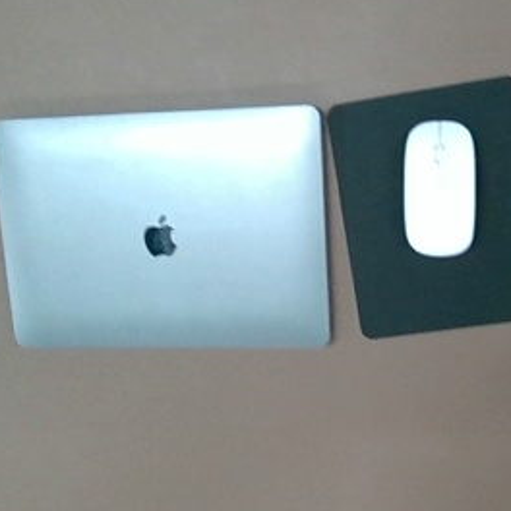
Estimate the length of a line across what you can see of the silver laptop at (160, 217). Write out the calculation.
Real size ≈ 21.3 cm
Edges: (155, 112), (167, 348)
Apparent size = √((167 - 155)² + (348 - 112)²) = 236 px
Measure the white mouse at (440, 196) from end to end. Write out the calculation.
Real size ≈ 11.4 cm
Edges: (440, 120), (440, 256)
Apparent size = 256 - 120 = 136 px
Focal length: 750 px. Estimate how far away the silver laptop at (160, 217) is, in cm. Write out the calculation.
Distance from the camera = focal length · real size / apparent size = 750 · 21.3 / 236 = 67.7 cm
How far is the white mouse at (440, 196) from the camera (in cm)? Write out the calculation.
Distance from the camera = focal length · real size / apparent size = 750 · 11.4 / 136 = 62.9 cm
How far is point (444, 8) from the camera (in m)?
0.620
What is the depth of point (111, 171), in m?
0.670
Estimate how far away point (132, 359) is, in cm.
70.7
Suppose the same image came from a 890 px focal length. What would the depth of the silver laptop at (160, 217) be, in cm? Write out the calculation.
Distance from the camera = focal length · real size / apparent size = 890 · 21.3 / 236 = 80.3 cm
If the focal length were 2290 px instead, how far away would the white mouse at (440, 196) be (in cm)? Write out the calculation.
Distance from the camera = focal length · real size / apparent size = 2290 · 11.4 / 136 = 192.0 cm
